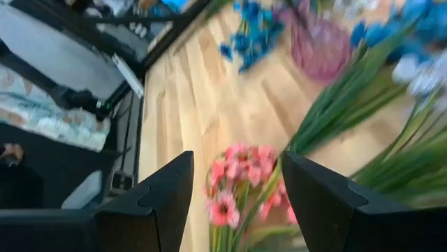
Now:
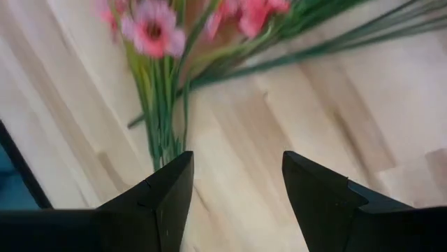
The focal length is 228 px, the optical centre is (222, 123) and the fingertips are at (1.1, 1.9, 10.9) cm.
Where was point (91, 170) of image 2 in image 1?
out of view
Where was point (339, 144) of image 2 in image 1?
out of view
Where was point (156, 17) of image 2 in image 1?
[226, 201]
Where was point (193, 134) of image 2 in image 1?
out of view
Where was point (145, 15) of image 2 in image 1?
[221, 199]
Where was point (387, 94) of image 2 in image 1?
out of view
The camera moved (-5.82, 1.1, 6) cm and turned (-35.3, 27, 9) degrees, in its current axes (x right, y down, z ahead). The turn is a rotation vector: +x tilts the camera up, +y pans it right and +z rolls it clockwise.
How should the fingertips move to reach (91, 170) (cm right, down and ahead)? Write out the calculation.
Same point in image 1: out of view, so can't triangulate
Depth ≈ 24.3 cm
Right of the camera = (x - centre x) · depth / focal length = (91 - 222) · 24.3 / 228 = -14.0 cm
Down from the camera = (y - centre y) · depth / focal length = (170 - 123) · 24.3 / 228 = 5.0 cm
Offset = (right, down, depth) - fingertips = (-14.0, 5.0, 24.3) - (1.1, 1.9, 10.9) = (-15.1, 3.1, 13.4) cm
If I closed now, would that point be between the fingertips? no
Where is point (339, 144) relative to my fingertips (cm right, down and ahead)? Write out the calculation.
Same point in image 1: out of view, so can't triangulate
Depth ≈ 17.2 cm
Right of the camera ≈ 9.0 cm
Down from the camera ≈ 1.6 cm
Offset = (right, down, depth) - fingertips = (9.0, 1.6, 17.2) - (1.1, 1.9, 10.9) = (7.9, -0.3, 6.3) cm
If I closed now, would that point be between the fingertips? no
